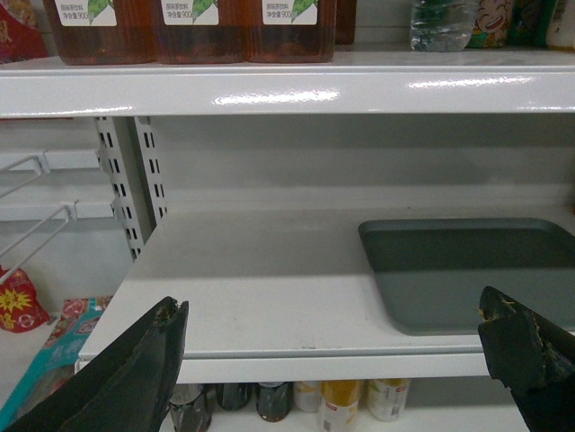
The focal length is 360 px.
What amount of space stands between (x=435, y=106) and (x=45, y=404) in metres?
0.279

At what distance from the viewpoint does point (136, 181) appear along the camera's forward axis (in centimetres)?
66.8

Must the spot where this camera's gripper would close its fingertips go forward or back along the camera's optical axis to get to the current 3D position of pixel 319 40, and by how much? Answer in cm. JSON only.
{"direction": "forward", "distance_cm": 18.0}

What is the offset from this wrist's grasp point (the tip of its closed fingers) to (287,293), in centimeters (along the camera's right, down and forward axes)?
(-2.0, 7.2, 38.6)

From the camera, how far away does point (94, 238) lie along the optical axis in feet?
2.296

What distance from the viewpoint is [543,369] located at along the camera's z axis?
0.078 meters

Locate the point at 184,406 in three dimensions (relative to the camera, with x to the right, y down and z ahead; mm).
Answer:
(-172, 282, 556)

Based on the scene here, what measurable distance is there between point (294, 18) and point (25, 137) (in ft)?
1.751

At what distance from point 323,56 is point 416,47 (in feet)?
0.524

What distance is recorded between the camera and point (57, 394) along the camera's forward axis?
6.6 cm

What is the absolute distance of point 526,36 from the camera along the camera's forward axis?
17.50 inches

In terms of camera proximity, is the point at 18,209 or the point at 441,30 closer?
the point at 441,30

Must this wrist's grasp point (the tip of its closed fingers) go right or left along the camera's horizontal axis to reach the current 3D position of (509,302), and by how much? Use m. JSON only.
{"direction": "right", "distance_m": 0.044}

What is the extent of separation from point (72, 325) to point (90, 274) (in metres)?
0.101

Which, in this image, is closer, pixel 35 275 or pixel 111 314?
pixel 111 314

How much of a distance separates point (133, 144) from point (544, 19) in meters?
0.617

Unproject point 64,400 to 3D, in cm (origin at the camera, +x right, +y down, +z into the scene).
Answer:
(-4.2, 3.2, 6.5)

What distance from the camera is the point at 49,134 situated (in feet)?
1.916

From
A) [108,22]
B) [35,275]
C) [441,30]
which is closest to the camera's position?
[108,22]

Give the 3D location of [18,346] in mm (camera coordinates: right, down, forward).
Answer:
(-540, 239, 700)

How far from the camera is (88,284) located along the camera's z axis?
74.9 cm

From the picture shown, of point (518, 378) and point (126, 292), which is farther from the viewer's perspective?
point (126, 292)

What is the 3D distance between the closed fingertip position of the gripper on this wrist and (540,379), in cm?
5.1

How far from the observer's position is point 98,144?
608 millimetres

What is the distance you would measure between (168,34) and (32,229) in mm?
569

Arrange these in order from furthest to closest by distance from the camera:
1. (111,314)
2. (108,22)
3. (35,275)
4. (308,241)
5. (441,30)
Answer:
(35,275)
(308,241)
(111,314)
(441,30)
(108,22)

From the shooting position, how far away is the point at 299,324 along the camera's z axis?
0.438 m
